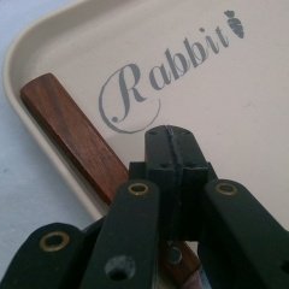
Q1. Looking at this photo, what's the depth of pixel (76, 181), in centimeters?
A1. About 10.0 cm

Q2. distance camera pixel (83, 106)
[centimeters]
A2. About 11.9 cm

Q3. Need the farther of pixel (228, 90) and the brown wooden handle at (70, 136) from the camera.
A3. Pixel (228, 90)

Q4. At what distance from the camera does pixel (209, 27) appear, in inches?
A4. About 5.8 in

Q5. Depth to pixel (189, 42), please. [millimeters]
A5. About 140 mm

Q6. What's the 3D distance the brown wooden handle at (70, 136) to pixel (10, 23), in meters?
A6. About 0.078 m

